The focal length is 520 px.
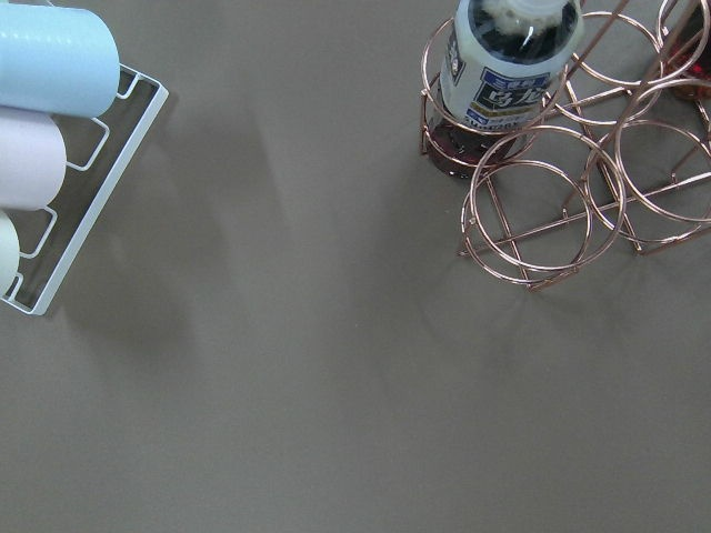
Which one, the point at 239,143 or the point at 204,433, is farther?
the point at 239,143

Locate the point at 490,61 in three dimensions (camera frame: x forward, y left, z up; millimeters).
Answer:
(248, -64, 100)

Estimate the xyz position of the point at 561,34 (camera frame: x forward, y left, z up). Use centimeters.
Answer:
(24.0, -9.6, 10.9)

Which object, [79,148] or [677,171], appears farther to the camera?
[79,148]

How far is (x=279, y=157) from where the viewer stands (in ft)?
1.460

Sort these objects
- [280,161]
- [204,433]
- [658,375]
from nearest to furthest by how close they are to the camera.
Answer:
[658,375], [204,433], [280,161]

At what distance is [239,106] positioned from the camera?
1.498ft

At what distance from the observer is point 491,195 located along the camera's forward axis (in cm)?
41.7

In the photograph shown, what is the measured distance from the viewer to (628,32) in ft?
1.394

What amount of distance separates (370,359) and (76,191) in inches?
11.77

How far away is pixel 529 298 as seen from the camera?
403mm

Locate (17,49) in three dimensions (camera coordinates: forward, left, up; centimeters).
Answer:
(32.4, 21.4, 13.9)

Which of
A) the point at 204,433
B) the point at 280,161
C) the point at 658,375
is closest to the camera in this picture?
the point at 658,375

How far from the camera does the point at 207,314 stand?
43.1cm

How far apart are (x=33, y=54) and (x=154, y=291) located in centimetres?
19.5

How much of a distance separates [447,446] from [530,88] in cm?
26.4

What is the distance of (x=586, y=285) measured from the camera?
40.0 centimetres

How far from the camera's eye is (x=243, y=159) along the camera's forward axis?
0.448 m

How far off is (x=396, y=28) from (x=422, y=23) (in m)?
0.023

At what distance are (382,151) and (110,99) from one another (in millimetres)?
211

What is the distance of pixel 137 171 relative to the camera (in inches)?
18.05

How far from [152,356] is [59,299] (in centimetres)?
10.2

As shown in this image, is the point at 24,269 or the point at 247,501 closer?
the point at 247,501
